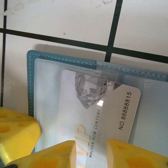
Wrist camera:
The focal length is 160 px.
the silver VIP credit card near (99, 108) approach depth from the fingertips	2.0 cm.
